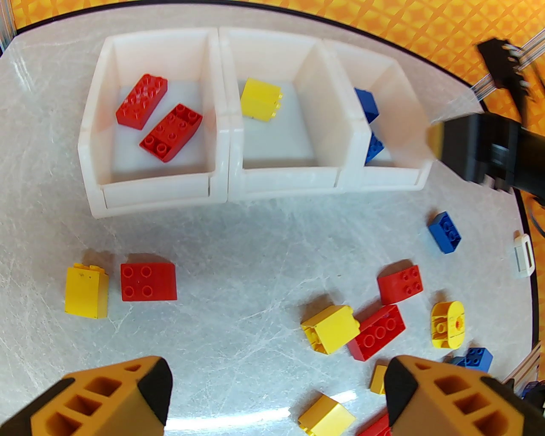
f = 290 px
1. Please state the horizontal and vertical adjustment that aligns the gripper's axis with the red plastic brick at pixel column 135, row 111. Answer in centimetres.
12.3 to the left, 7.6 up
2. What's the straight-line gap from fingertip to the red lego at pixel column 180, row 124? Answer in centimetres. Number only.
23.7
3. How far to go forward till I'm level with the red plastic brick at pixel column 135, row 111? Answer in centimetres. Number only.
21.7
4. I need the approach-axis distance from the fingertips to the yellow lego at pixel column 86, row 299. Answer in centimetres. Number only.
8.5
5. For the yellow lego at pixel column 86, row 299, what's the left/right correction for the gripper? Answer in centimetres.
13.9 to the left
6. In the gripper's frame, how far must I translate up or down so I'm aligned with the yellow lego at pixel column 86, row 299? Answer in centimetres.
5.2 down
